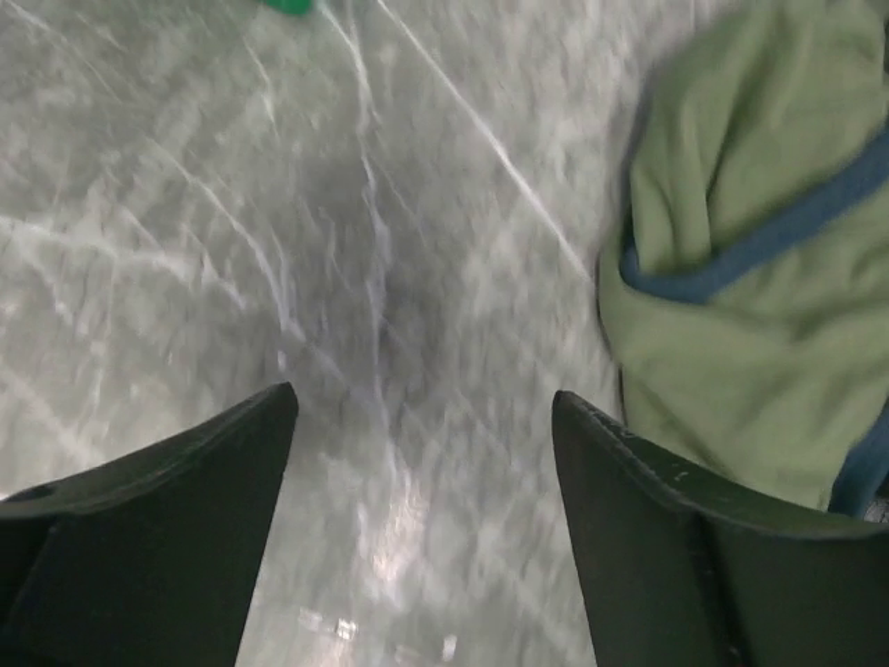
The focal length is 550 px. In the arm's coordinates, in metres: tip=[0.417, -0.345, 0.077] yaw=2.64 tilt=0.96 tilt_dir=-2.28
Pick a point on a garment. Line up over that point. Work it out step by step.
Garment: pixel (745, 267)
Where the gripper would land: (385, 391)
Gap right in the picture ≈ 0.132 m
Gap up in the picture ≈ 0.048 m
Picture right, in the arm's axes = (cos(yaw), sin(yaw)) = (cos(2.64), sin(2.64)) = (-0.877, 0.481)
Picture up, in the arm's axes = (-sin(yaw), cos(yaw)) = (-0.481, -0.877)
Move = gap right · picture right + gap up · picture up = 0.132 · (-0.877, 0.481) + 0.048 · (-0.481, -0.877) = (-0.139, 0.021) m
Goal = tip + move = (0.417, -0.345) + (-0.139, 0.021) = (0.278, -0.324) m
Distance to move = √((-0.139)² + 0.021²) = 0.141 m
Lined up before moving (within 0.02 m)? 0.141 ≥ 0.02, so no
